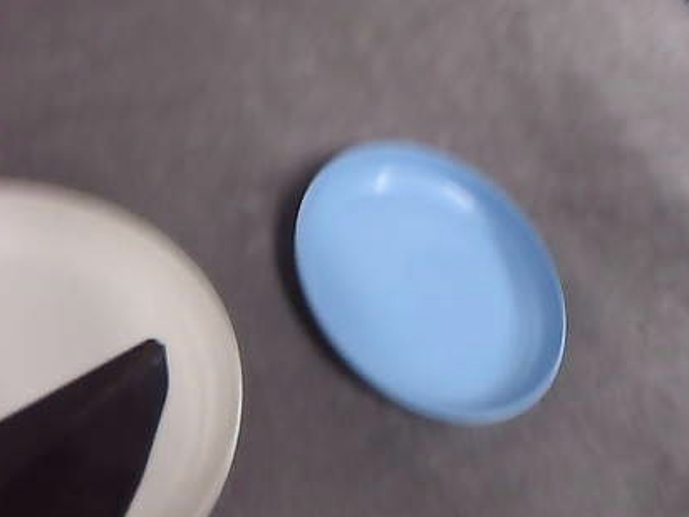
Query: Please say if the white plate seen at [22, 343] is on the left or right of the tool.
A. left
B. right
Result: A. left
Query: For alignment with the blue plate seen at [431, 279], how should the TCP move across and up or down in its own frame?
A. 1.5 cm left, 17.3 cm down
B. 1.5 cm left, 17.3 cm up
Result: A. 1.5 cm left, 17.3 cm down
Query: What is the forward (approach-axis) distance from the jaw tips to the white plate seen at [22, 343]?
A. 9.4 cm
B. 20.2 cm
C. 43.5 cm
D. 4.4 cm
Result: B. 20.2 cm
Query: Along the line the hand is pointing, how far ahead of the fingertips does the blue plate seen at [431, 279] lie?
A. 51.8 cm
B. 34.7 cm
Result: B. 34.7 cm
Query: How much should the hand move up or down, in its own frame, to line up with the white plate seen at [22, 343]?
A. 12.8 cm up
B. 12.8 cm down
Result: B. 12.8 cm down
